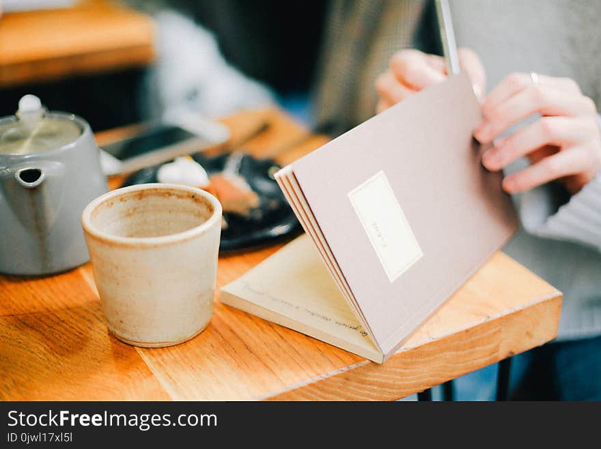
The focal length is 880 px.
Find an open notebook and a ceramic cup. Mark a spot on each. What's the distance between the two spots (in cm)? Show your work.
Open notebook: at (382, 227), depth: about 52.7 cm
Ceramic cup: at (155, 260), depth: about 49.1 cm
Difference in the image plane: about 13.2 cm
Depth difference = 52.7 - 49.1 = 3.6 cm
Total distance = sqrt(difference in the image plane^2 + depth difference^2) = sqrt(13.2^2 + 3.6^2) = 13.7 cm
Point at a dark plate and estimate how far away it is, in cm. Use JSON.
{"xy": [259, 217], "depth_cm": 66.5}
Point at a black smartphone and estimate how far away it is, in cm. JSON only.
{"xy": [158, 147], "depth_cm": 79.4}
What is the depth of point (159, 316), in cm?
51.5
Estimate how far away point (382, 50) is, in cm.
97.3
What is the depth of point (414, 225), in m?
0.551
